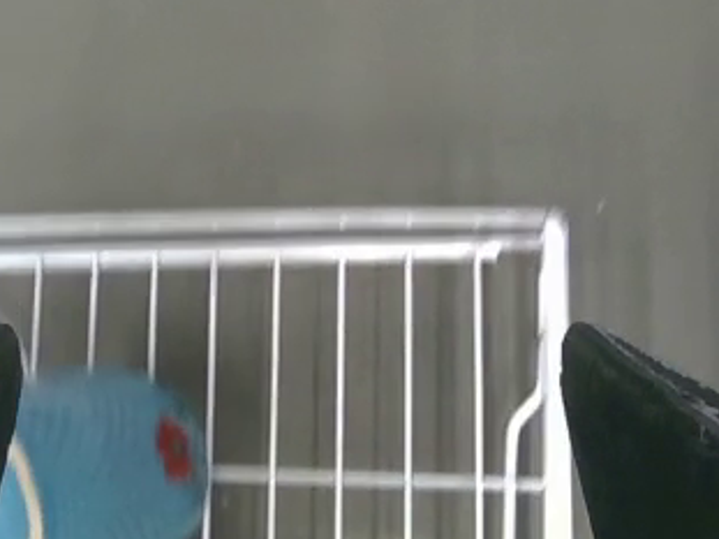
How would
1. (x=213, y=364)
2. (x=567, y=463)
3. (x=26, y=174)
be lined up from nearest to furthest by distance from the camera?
(x=567, y=463)
(x=213, y=364)
(x=26, y=174)

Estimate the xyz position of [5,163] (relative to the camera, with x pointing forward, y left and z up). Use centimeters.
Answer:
(43.6, 17.5, 5.2)

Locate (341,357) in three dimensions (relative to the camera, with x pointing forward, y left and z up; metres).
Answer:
(0.394, 0.008, -0.037)

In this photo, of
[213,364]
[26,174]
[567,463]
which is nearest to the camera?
[567,463]

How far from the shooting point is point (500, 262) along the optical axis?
39.0cm

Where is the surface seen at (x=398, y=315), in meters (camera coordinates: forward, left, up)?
(0.395, -0.016, -0.020)

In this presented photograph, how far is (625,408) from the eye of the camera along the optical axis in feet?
0.407

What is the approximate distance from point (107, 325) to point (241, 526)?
0.110m

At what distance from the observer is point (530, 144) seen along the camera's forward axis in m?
0.394

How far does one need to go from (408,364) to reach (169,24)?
7.81 inches

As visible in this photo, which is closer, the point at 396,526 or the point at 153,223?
the point at 396,526

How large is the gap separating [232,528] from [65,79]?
228 millimetres

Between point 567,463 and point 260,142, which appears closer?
point 567,463

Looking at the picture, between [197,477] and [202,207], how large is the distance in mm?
130

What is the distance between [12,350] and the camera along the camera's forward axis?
0.143 m

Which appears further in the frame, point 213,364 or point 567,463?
point 213,364

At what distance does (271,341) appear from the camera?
0.403m

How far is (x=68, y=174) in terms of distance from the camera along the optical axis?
43.0 centimetres

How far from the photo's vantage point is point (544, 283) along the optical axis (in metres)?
0.380

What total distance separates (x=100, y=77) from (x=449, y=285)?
19.7 cm

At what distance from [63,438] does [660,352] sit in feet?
0.772

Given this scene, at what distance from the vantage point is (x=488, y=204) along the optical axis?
0.394 meters

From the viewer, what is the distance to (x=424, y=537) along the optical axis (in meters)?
0.382
